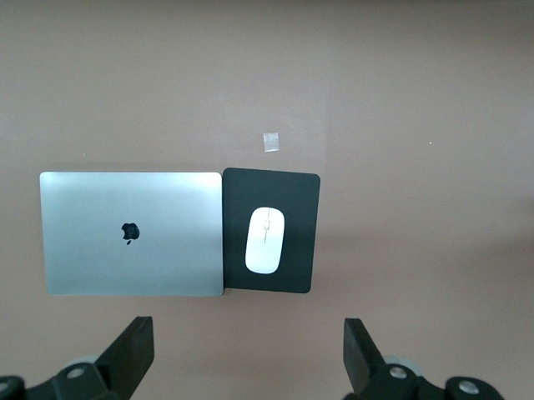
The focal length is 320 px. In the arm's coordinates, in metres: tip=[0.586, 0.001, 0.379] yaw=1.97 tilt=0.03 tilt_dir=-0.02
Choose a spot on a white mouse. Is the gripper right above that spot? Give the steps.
White mouse: pixel (265, 239)
Spot straight below the gripper: (266, 214)
Gap right in the picture ≈ -0.002 m
Gap up in the picture ≈ -0.039 m
Picture right, in the arm's axes = (cos(yaw), sin(yaw)) = (cos(1.97), sin(1.97)) = (-0.389, 0.921)
Picture up, in the arm's axes = (-sin(yaw), cos(yaw)) = (-0.921, -0.389)
Move = gap right * picture right + gap up * picture up = -0.002 * (-0.389, 0.921) + (-0.039) * (-0.921, -0.389) = (0.037, 0.013) m
Target = tip + move = (0.586, 0.001) + (0.037, 0.013) = (0.623, 0.014) m
Distance to move = sqrt(0.037^2 + 0.013^2) = 0.039 m
Lined up (within 0.02 m)? 0.039 >= 0.02, so no
